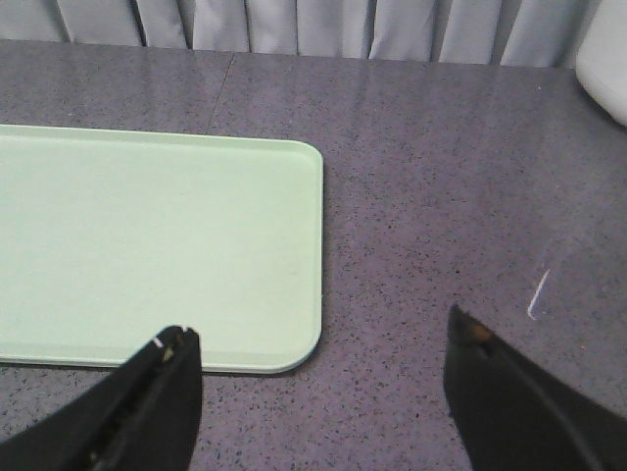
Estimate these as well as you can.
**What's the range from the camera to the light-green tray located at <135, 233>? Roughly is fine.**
~397mm

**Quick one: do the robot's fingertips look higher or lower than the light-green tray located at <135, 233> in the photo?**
Lower

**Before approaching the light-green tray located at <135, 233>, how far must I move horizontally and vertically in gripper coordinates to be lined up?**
Left: 148mm and down: 75mm

